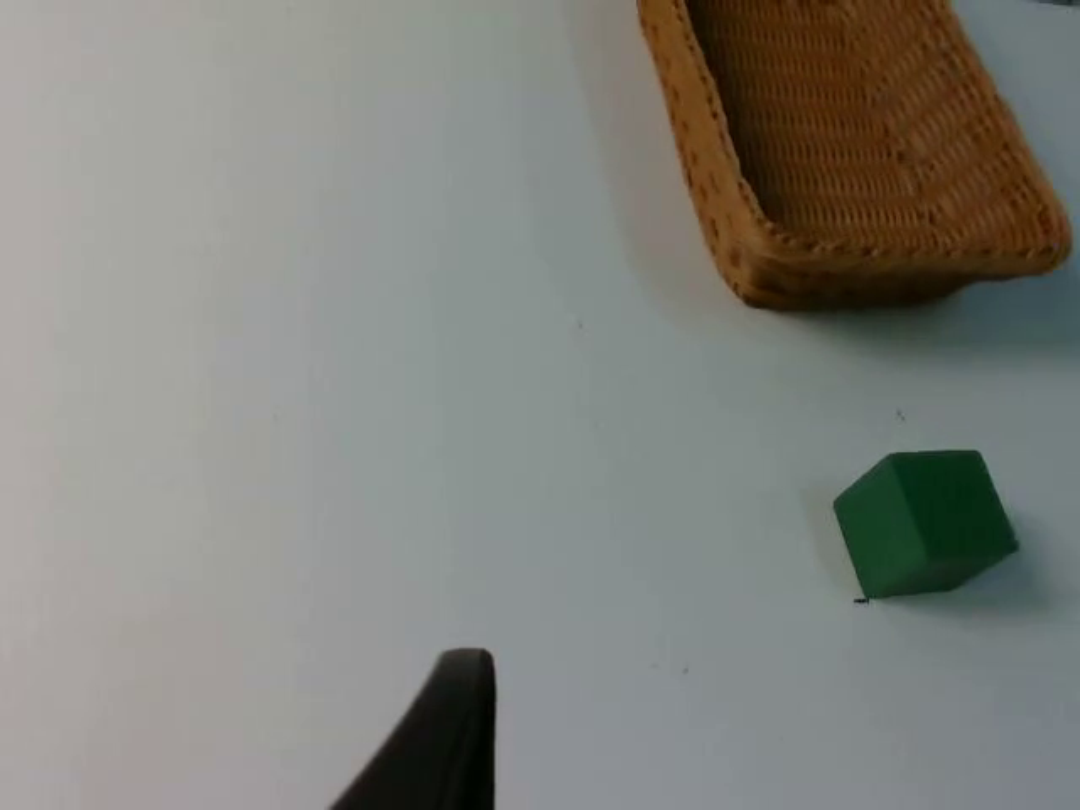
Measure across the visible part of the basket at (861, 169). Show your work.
Physical size ≈ 18.9 cm
Edge pixels: (685, 174), (1000, 97)
Size in the image = sqrt((1000 - 685)^2 + (174 - 97)^2) = 324 px
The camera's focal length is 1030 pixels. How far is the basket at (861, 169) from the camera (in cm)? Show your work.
Depth = focal length * physical size / size in the image = 1030 * 18.9 / 324 = 60.1 cm
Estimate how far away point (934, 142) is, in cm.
62.2
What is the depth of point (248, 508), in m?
0.423
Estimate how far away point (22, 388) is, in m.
0.424
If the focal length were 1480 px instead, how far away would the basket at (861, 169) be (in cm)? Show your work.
Depth = focal length * physical size / size in the image = 1480 * 18.9 / 324 = 86.3 cm
